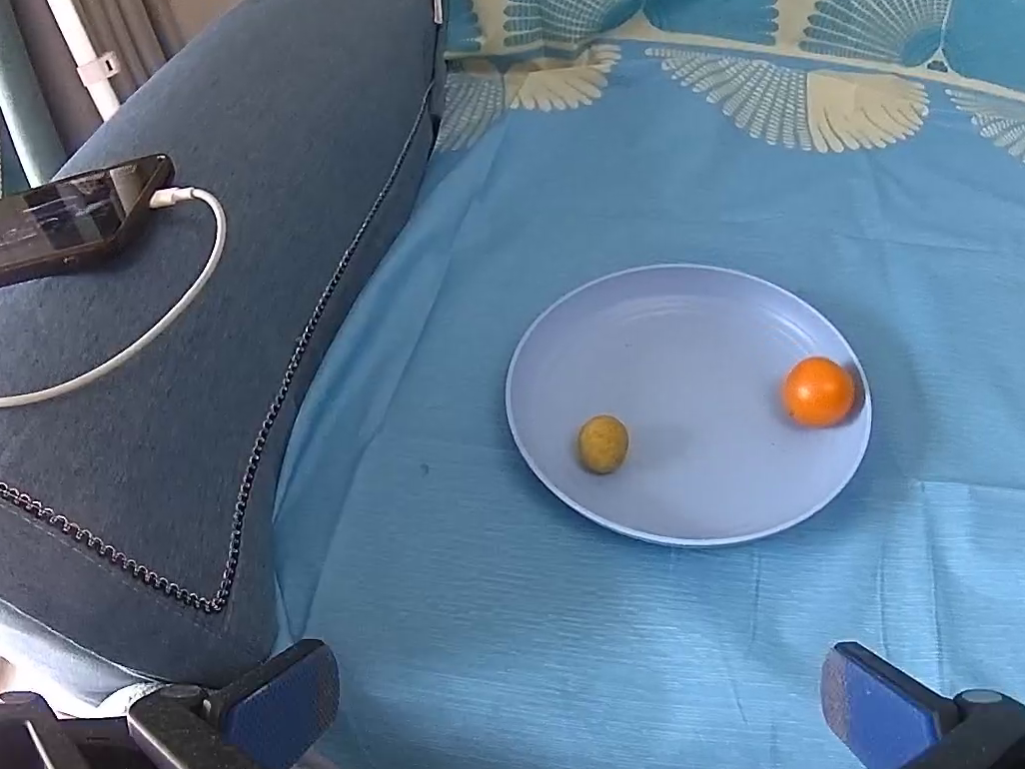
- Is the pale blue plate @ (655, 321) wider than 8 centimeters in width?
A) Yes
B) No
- A)
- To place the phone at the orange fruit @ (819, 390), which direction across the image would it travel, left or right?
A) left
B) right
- B)
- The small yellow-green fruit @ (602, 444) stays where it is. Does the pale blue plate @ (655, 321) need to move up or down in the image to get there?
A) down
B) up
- A)
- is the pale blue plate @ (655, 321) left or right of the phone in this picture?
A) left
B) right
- B)
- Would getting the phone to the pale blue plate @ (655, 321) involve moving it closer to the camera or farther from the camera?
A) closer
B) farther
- B)
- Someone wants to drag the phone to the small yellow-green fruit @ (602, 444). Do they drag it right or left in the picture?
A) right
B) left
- A)
